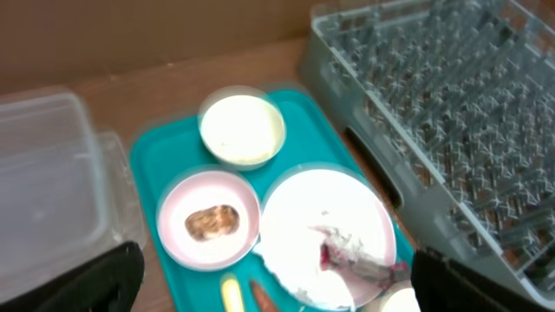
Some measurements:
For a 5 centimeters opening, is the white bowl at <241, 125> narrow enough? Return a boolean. False
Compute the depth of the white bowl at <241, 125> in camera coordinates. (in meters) From the viewpoint of this photo, the white bowl at <241, 125> is 0.432 meters away.
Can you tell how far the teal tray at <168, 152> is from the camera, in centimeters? Relative to the camera, the teal tray at <168, 152> sits at a depth of 41.6 centimeters.
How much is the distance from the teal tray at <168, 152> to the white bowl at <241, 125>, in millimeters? The real-world distance between the teal tray at <168, 152> and the white bowl at <241, 125> is approximately 115 millimeters.
